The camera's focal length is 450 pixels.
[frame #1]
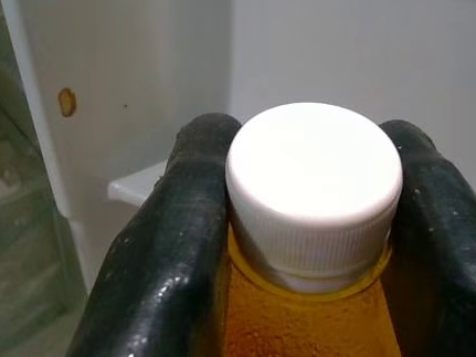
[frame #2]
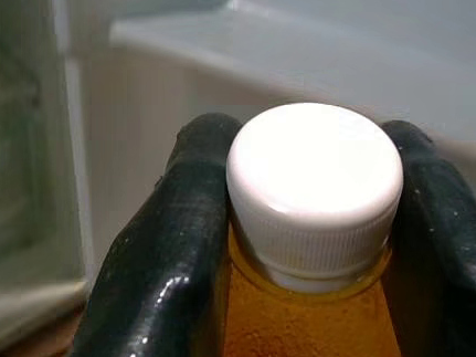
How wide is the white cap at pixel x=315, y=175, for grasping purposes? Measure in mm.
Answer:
Probably around 26 mm.
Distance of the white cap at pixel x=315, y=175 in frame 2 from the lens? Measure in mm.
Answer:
About 69 mm.
